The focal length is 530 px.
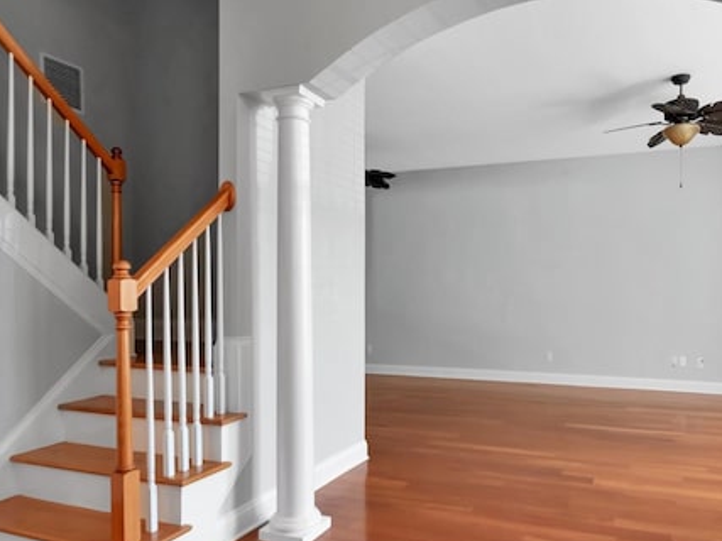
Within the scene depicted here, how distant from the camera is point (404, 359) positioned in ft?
24.9

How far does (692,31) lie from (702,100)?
5.03 feet

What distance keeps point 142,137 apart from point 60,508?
9.18 feet

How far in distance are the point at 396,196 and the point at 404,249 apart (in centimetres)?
77

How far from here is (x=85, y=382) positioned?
121 inches

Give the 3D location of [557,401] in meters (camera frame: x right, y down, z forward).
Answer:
(2.14, 1.43, 5.48)

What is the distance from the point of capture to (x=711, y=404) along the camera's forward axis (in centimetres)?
509

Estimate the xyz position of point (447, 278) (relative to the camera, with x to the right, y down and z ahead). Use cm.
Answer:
(124, 11, 734)

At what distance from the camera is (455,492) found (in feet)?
9.76

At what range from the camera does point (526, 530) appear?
2.45 metres

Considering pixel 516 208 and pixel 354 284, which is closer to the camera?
pixel 354 284

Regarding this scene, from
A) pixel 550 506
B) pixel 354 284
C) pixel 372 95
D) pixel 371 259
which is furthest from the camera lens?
pixel 371 259

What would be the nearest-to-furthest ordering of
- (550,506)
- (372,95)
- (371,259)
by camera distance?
1. (550,506)
2. (372,95)
3. (371,259)

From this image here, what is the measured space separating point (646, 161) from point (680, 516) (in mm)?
4852

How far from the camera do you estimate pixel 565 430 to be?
14.1ft

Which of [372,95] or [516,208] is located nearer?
[372,95]

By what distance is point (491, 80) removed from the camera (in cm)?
425

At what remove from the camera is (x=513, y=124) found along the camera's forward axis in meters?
5.40

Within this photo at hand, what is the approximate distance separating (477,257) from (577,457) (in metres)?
3.90

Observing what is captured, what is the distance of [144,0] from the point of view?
442cm

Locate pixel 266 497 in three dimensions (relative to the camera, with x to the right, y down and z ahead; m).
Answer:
(-0.47, 1.17, 2.76)

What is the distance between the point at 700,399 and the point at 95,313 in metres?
5.76

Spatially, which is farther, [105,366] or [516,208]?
[516,208]
